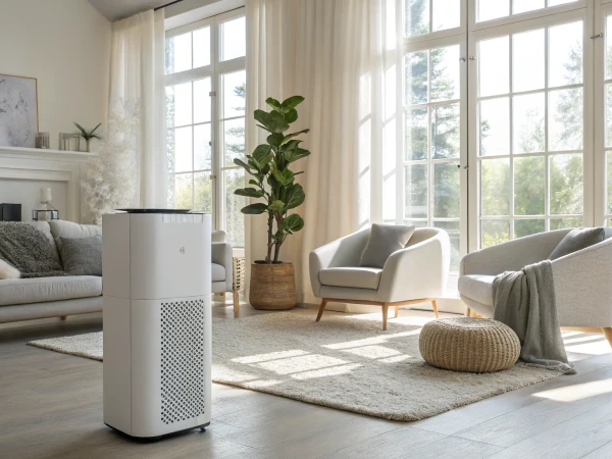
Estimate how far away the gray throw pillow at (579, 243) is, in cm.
409.8
